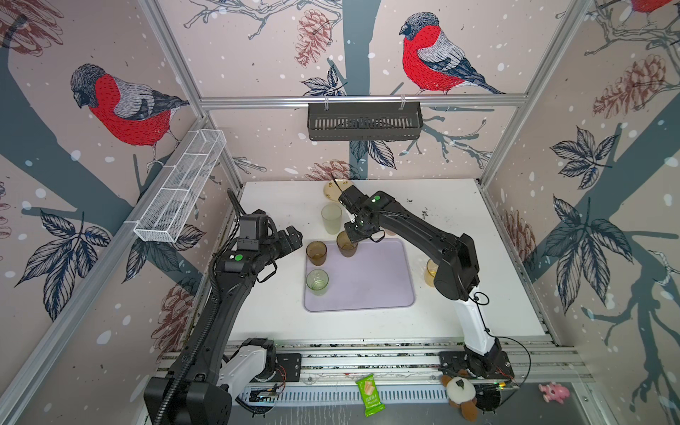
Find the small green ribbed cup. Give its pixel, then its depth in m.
(317, 279), 0.907 m
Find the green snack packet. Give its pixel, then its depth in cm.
(368, 387), 70.1 cm
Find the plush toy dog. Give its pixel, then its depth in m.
(461, 392), 0.680 m
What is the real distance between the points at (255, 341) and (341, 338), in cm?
26.6
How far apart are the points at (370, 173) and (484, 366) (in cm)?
84.1
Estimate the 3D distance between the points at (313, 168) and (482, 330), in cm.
90.3
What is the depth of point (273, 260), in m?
0.659
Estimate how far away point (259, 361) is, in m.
0.613
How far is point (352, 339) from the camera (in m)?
0.810
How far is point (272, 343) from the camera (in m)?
0.682
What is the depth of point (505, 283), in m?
0.916
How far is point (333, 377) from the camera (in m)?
0.734
